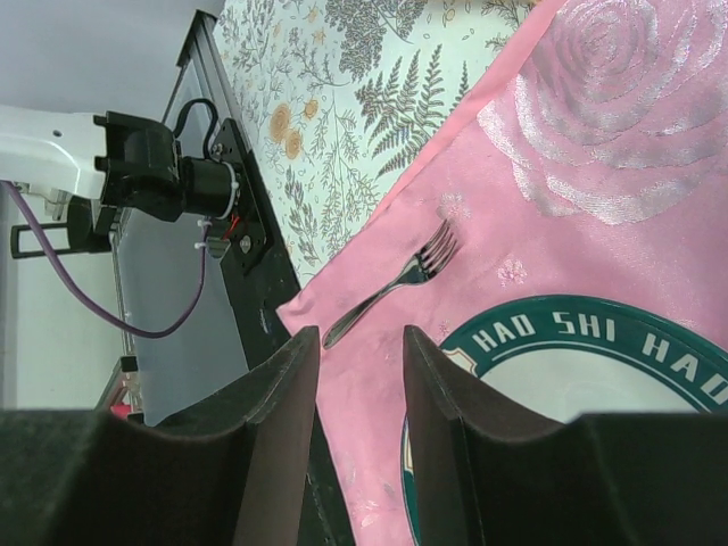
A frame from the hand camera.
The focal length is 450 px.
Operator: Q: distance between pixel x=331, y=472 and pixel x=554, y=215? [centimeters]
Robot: 26.5
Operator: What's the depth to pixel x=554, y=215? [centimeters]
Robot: 23.0
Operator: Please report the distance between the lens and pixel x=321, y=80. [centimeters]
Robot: 40.6
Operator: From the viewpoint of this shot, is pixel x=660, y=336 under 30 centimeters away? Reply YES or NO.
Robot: YES
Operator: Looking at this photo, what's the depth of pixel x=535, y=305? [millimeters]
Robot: 218
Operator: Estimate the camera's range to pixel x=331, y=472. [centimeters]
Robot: 36.4
